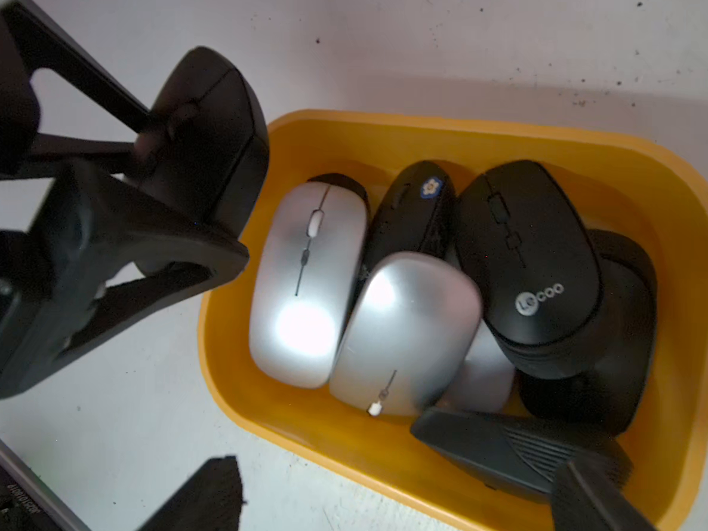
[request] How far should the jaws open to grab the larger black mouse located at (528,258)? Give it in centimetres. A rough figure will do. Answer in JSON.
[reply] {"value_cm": 5}
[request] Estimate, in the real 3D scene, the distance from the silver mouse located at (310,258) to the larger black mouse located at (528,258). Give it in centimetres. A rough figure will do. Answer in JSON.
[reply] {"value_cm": 12}
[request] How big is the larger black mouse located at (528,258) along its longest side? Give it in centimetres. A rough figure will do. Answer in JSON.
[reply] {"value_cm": 10}
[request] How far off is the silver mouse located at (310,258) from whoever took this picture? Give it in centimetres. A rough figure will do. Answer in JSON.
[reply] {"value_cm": 22}
